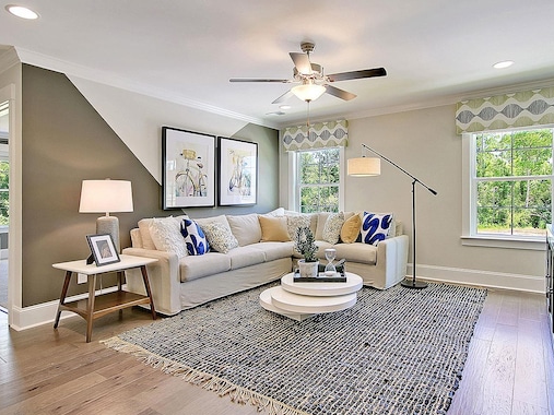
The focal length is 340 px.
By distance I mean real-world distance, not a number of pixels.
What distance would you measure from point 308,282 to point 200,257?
1.28 meters

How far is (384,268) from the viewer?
4096 mm

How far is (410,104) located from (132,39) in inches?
140

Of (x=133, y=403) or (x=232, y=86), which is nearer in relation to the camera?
(x=133, y=403)

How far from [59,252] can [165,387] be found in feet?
6.86

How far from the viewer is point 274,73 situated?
370 centimetres

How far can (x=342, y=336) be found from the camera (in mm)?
2812

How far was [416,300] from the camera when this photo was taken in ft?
12.1

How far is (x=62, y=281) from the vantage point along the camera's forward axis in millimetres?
3611

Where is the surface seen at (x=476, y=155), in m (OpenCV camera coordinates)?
(2.64, -0.68, 4.33)

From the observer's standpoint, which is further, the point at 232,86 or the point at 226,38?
the point at 232,86

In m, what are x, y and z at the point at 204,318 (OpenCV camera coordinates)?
(-0.67, 1.04, 3.34)

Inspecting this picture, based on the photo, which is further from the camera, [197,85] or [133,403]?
[197,85]

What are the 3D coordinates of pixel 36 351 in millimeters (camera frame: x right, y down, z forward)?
(-1820, 1094, 2814)

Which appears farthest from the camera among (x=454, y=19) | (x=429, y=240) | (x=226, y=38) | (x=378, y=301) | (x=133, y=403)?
(x=429, y=240)

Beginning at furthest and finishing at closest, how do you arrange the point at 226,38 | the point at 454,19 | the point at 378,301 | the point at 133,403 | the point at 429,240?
the point at 429,240, the point at 378,301, the point at 226,38, the point at 454,19, the point at 133,403

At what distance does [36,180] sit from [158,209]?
4.37 ft

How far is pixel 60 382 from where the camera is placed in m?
2.31

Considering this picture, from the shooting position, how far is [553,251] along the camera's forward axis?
2303 millimetres

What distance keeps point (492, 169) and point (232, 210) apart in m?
3.69

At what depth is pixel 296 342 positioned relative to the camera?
2.74 metres

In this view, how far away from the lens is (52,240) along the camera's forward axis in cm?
353

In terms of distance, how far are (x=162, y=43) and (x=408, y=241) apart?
385cm
